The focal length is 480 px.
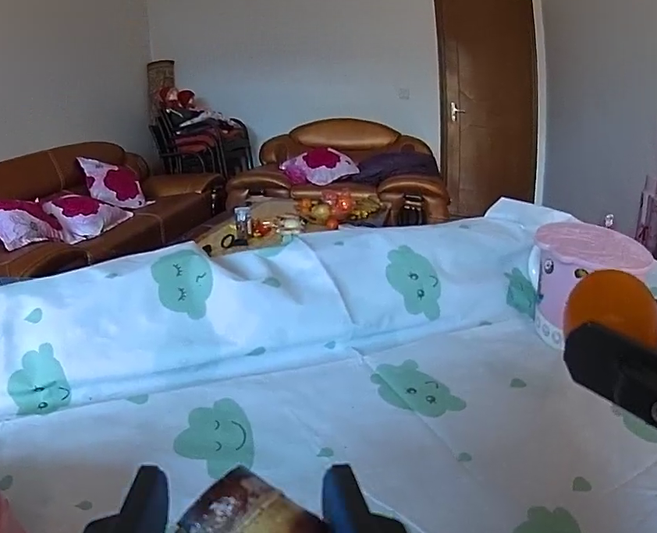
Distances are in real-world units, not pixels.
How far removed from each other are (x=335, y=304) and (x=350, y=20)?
4.112 meters

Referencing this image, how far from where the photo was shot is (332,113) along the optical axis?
13.258ft

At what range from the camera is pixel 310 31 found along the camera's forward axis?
12.666 feet

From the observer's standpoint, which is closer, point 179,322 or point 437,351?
point 179,322

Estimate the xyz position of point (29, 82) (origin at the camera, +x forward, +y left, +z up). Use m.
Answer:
(2.554, 1.872, 1.329)

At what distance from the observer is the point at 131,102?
3.740 meters

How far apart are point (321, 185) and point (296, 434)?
3.061 meters

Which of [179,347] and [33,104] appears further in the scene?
[33,104]

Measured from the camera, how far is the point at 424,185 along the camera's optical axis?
10.459ft

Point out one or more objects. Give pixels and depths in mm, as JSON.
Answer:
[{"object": "tablecloth", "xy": [413, 447], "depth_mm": 237}]

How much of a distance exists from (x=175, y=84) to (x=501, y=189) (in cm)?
307.7

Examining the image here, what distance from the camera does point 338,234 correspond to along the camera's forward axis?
39.8 cm

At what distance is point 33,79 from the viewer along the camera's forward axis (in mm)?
2594

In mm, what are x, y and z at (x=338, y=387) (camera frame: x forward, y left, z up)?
(291, -7, -75)

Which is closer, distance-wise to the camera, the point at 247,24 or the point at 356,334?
the point at 356,334

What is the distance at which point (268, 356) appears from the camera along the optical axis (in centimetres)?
31.4

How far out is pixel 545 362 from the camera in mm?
327

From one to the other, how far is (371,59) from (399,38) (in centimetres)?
32.3
